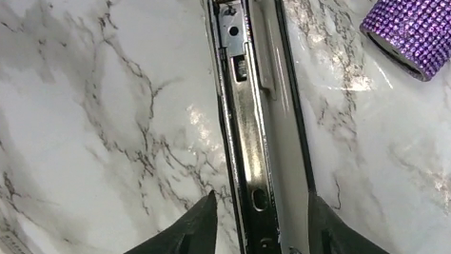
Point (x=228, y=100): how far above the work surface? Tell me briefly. Its height is 28 mm.
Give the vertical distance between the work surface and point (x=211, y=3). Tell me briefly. Its height is 27 mm.
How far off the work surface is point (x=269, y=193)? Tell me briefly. Its height is 30 mm.
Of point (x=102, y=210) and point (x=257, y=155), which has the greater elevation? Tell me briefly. Point (x=257, y=155) is higher.
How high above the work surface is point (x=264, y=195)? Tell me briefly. It's 30 mm up.
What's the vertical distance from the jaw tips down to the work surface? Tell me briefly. I'd estimate 38 mm.
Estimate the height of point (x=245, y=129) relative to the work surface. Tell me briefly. Its height is 29 mm.
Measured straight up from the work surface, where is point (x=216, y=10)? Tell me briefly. It's 27 mm up.
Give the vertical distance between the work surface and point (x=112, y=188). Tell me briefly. It's 0 mm up.
